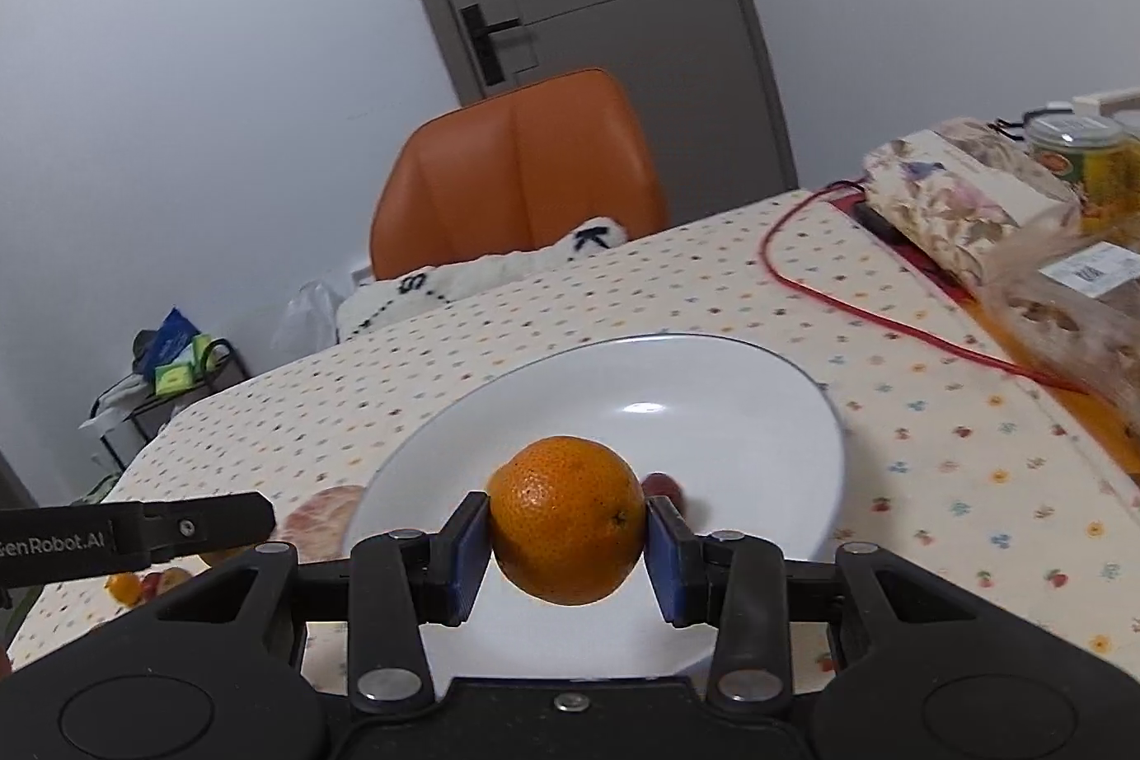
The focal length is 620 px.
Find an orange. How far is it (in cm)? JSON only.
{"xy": [567, 530], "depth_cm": 12.1}
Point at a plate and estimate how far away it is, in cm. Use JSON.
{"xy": [720, 394], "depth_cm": 27.8}
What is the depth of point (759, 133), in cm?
169.3
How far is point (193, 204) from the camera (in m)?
1.63
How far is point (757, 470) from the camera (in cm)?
24.2
